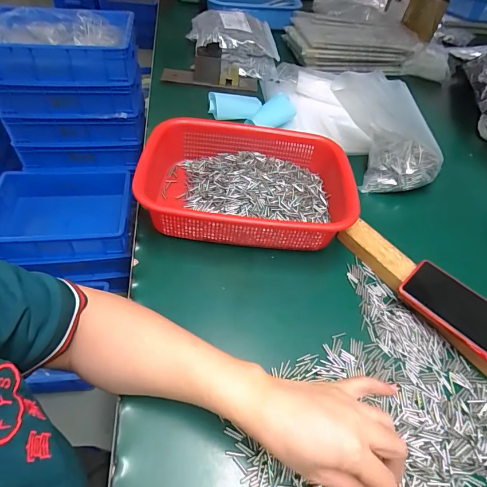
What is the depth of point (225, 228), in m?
0.468
